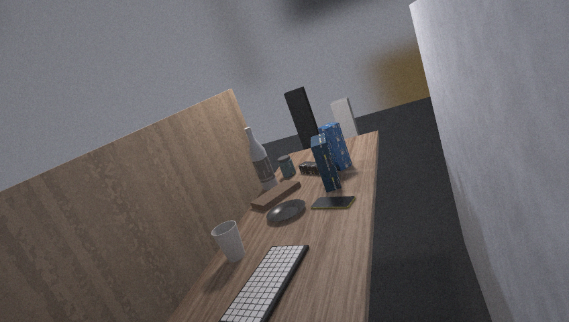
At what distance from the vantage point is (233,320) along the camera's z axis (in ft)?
2.54

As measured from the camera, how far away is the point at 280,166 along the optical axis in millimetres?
1599

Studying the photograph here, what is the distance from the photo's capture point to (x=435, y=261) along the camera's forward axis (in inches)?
73.85

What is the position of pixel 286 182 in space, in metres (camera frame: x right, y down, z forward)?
(0.010, 0.094, 1.481)

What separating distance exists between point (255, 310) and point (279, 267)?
5.99 inches

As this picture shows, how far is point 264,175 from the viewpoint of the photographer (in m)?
1.53

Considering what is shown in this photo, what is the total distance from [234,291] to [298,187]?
61.2 cm

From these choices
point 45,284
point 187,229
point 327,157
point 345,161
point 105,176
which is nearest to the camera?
point 45,284

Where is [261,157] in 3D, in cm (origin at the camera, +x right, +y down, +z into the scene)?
(-10.5, -1.7, 150.5)

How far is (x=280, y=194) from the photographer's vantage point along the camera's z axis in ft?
4.51

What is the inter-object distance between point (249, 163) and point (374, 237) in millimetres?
1033

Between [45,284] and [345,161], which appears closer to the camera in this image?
[45,284]

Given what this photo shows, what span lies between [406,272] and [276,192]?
996 mm

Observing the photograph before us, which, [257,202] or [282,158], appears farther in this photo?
[282,158]

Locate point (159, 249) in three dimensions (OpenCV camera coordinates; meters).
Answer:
(-0.443, 0.314, 1.176)

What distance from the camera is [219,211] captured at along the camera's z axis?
1.55 meters

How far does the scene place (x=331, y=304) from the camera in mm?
738

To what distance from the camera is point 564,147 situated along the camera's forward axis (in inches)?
11.12

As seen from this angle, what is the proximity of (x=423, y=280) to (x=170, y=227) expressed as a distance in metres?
1.34

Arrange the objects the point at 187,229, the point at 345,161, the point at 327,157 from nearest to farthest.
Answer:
the point at 327,157 < the point at 187,229 < the point at 345,161

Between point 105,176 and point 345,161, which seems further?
point 345,161

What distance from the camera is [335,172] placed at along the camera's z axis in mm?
1262

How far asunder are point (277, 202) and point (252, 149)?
282 millimetres
